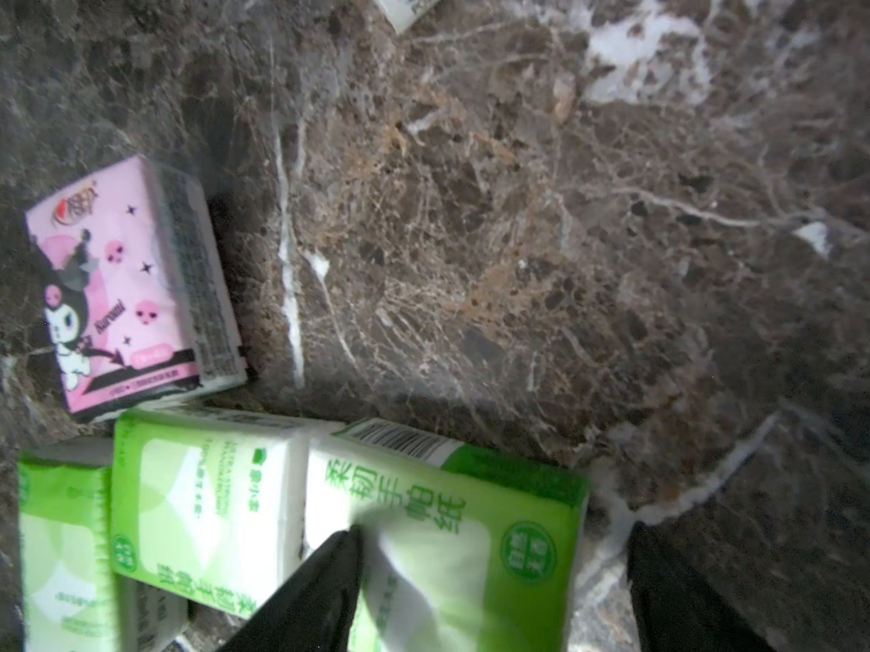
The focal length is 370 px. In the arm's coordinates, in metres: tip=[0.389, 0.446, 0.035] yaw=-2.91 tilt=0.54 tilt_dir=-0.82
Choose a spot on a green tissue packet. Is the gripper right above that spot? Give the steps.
Green tissue packet: pixel (468, 517)
Where the gripper would land: (492, 543)
Offset right in the picture: about -0.003 m
Offset up in the picture: about 0.011 m
Picture right, in the arm's axes = (cos(yaw), sin(yaw)) = (cos(-2.91), sin(-2.91)) = (-0.973, -0.230)
Picture up, in the arm's axes = (-sin(yaw), cos(yaw)) = (0.230, -0.973)
Move = offset right * picture right + offset up * picture up = -0.003 * (-0.973, -0.230) + 0.011 * (0.230, -0.973) = (0.005, -0.010) m
Target = tip + move = (0.389, 0.446) + (0.005, -0.010) = (0.394, 0.436) m
Length of the move = sqrt(0.005^2 + (-0.010)^2) = 0.011 m
Lined up (within 0.02 m)? 0.011 < 0.02, so yes
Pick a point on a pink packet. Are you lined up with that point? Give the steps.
Pink packet: pixel (145, 340)
Where the gripper would land: (492, 543)
Offset right in the picture: about -0.112 m
Offset up in the picture: about 0.048 m
Picture right, in the arm's axes = (cos(yaw), sin(yaw)) = (cos(-2.91), sin(-2.91)) = (-0.973, -0.230)
Picture up, in the arm's axes = (-sin(yaw), cos(yaw)) = (0.230, -0.973)
Move = offset right * picture right + offset up * picture up = -0.112 * (-0.973, -0.230) + 0.048 * (0.230, -0.973) = (0.120, -0.021) m
Target = tip + move = (0.389, 0.446) + (0.120, -0.021) = (0.509, 0.425) m
Length of the move = sqrt(0.120^2 + (-0.021)^2) = 0.122 m
Lined up (within 0.02 m)? 0.122 >= 0.02, so no
